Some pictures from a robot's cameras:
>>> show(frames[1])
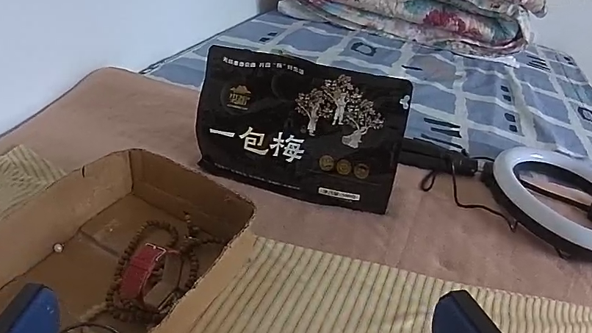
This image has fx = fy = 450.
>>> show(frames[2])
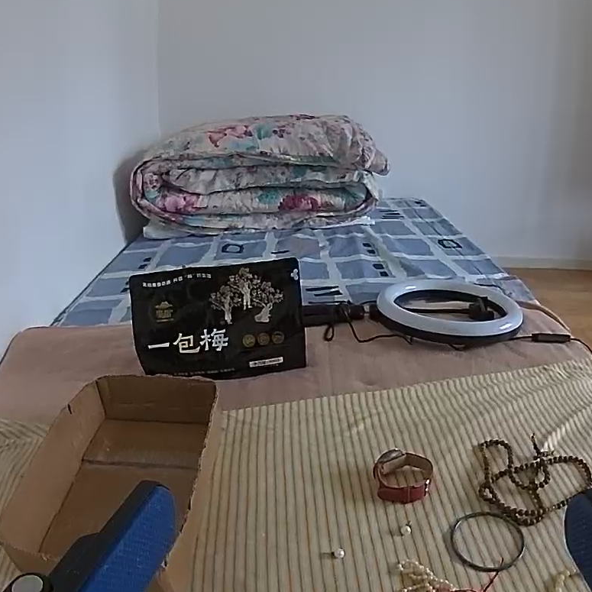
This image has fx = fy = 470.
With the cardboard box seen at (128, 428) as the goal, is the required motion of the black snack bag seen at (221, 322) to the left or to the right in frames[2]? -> Left.
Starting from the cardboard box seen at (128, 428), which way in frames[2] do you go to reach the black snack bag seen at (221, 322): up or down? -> Up.
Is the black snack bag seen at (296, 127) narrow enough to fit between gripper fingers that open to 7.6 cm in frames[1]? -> Nope.
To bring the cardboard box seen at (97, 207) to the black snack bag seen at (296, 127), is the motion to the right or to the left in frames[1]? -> Right.
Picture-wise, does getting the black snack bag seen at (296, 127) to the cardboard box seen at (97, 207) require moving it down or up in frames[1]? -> Down.
